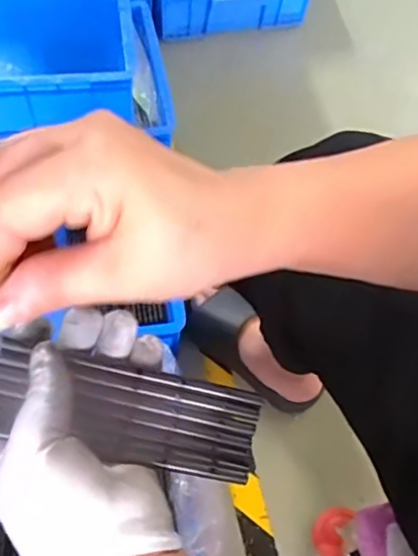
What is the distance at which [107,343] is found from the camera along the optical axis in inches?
11.47

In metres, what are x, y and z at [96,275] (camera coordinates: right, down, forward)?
(-0.045, -0.001, 0.217)

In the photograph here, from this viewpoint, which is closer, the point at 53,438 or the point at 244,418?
the point at 53,438

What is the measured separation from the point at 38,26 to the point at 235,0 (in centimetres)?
36.4

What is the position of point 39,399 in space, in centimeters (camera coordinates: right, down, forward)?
(-8.0, 5.7, 24.8)

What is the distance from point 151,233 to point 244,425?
0.451 ft

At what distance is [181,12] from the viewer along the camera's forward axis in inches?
43.69

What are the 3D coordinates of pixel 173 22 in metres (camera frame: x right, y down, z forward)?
(-0.071, -0.482, 1.128)

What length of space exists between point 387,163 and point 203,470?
19.3 centimetres

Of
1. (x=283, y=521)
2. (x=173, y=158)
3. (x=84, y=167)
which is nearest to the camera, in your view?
(x=84, y=167)

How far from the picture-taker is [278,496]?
0.734 m

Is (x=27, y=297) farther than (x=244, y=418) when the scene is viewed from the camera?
No

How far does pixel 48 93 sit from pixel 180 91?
449 millimetres

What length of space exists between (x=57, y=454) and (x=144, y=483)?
1.83 inches

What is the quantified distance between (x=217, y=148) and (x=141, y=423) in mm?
1029

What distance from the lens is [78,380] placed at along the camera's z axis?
0.920 ft

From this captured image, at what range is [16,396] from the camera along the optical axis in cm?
26.7

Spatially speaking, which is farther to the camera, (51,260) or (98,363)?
(98,363)

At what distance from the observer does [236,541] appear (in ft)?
2.271

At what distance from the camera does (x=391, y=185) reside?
0.313 metres

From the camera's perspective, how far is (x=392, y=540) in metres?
0.479

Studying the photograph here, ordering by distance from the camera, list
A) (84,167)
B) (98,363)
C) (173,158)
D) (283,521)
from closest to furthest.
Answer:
(84,167), (173,158), (98,363), (283,521)

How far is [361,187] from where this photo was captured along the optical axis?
30.5cm
